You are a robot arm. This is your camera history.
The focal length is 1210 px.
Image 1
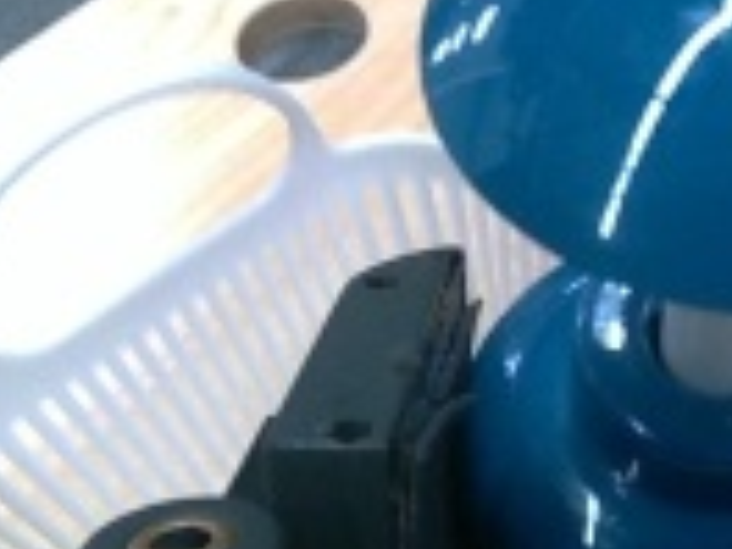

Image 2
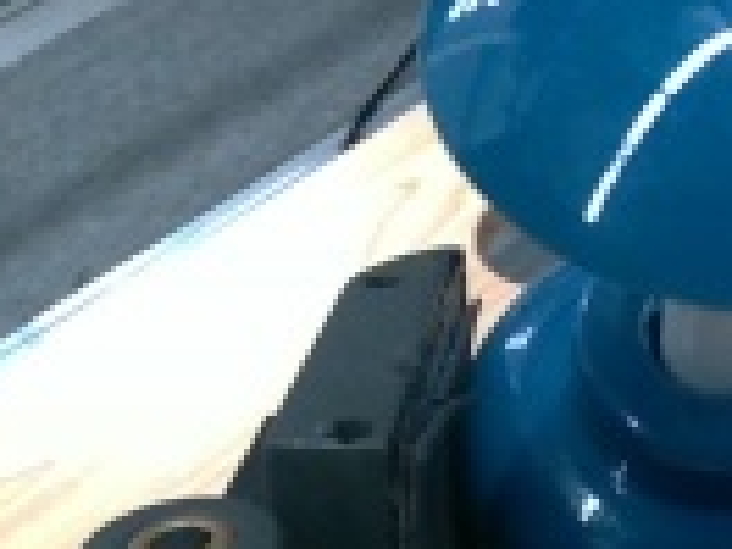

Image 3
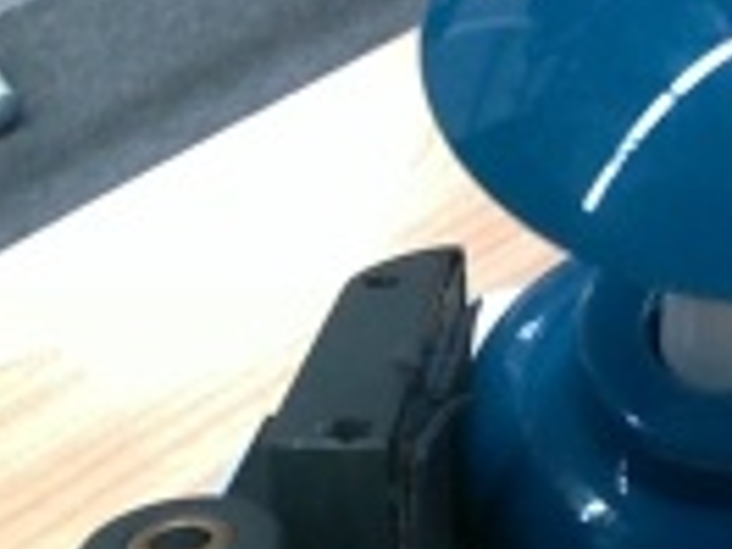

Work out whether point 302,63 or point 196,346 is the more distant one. point 302,63
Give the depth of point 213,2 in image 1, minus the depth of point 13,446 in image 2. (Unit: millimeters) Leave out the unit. 84
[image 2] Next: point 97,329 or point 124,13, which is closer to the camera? point 97,329
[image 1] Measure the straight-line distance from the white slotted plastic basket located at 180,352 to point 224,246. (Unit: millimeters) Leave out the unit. 27
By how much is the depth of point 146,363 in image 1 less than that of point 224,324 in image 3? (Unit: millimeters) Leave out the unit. 62
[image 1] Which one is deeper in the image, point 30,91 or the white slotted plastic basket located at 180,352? point 30,91
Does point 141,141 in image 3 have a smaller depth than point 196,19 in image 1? no
